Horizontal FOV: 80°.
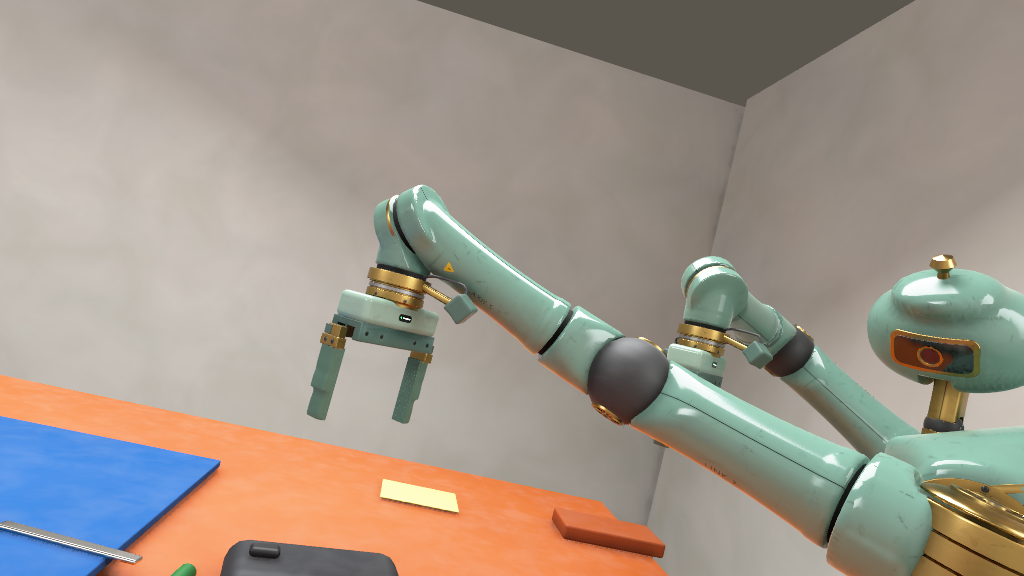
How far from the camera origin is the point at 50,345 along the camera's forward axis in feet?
7.863

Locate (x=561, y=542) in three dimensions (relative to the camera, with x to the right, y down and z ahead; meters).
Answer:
(0.080, 0.411, 0.992)

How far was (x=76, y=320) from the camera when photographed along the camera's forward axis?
241.2 cm

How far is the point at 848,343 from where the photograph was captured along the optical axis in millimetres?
1757

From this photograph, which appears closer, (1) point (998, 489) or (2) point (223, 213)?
(1) point (998, 489)

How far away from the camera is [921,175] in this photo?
64.93 inches

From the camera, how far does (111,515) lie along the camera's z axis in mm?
670

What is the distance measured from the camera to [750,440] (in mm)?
550

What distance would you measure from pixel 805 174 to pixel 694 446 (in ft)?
6.253

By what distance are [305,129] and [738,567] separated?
2.304 m

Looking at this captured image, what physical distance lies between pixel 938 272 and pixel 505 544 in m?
0.668

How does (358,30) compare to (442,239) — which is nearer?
(442,239)

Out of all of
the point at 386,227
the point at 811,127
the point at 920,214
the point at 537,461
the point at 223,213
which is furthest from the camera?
the point at 537,461

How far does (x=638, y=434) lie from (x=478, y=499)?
1796 millimetres

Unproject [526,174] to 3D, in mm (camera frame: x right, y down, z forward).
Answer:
(64, -499, 2703)

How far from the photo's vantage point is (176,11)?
8.152 ft

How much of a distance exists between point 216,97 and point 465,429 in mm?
1718

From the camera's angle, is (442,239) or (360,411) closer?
(442,239)

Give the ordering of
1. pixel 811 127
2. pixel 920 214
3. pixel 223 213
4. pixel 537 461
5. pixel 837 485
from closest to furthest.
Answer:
pixel 837 485, pixel 920 214, pixel 811 127, pixel 223 213, pixel 537 461

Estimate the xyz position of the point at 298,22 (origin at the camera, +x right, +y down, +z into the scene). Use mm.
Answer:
(-889, -1106, 2559)

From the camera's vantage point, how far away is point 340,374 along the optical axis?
256.7cm

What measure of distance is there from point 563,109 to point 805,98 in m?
0.975

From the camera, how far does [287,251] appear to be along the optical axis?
254.0 centimetres
